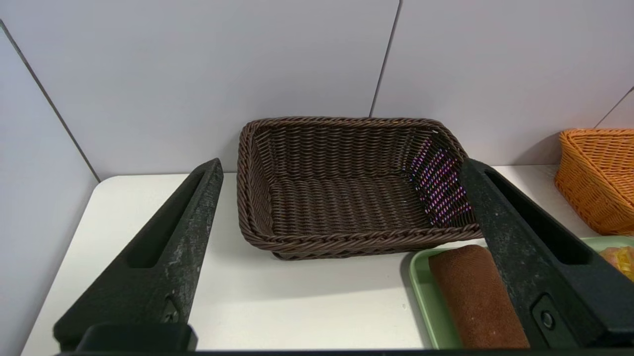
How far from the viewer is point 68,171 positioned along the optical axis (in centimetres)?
41.7

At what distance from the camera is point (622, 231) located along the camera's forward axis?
0.471 m

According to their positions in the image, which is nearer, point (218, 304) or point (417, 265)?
point (218, 304)

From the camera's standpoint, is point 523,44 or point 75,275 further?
point 523,44

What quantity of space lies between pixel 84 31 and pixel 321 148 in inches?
12.09

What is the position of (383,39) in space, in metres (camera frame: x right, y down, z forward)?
(0.082, -0.163, 0.379)

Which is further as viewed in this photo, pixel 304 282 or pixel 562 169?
pixel 562 169

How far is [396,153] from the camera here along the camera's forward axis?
501 millimetres

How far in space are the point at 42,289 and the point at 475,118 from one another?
2.035 feet

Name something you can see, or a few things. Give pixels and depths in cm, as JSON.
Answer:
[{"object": "brown basket", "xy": [347, 188], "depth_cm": 49.7}, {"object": "brown towel roll", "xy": [475, 292], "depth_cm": 34.8}]

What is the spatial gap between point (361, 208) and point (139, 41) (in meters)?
0.349

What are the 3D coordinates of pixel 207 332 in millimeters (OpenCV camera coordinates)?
(-117, 172, 350)

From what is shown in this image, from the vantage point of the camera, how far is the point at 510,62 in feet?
1.395

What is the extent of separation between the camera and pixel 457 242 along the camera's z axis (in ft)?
1.486

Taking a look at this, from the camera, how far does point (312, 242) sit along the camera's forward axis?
0.329m

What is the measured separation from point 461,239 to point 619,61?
361 mm

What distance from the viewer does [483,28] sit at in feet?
1.263

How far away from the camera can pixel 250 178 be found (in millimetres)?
379
